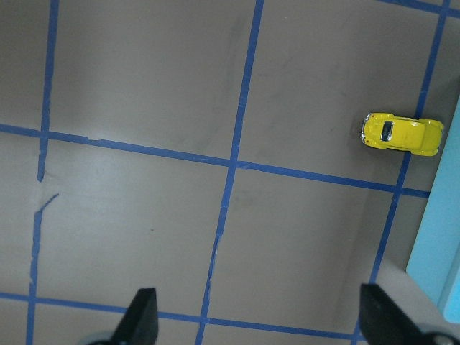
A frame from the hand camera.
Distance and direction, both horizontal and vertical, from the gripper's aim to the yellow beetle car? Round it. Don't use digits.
Right by eighteen centimetres / up by nine centimetres
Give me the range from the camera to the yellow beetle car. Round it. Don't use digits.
Forty-three centimetres
